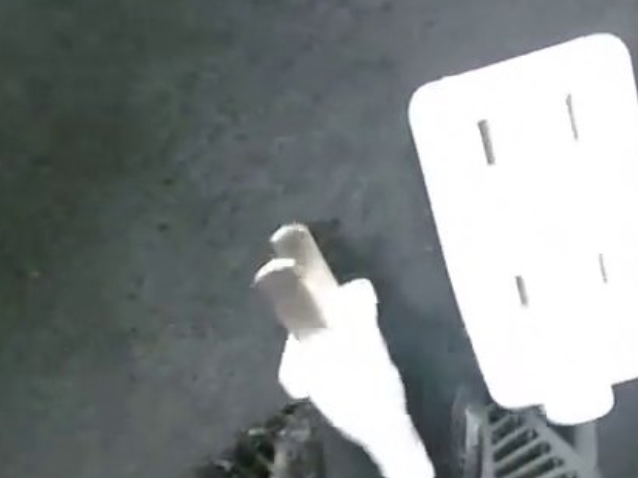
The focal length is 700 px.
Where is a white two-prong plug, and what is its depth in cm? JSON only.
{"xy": [338, 365], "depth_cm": 11.2}
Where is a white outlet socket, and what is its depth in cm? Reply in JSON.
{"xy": [530, 141], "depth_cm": 10.4}
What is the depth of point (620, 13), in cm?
11.1
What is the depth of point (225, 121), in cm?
11.4
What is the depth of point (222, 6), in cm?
10.9
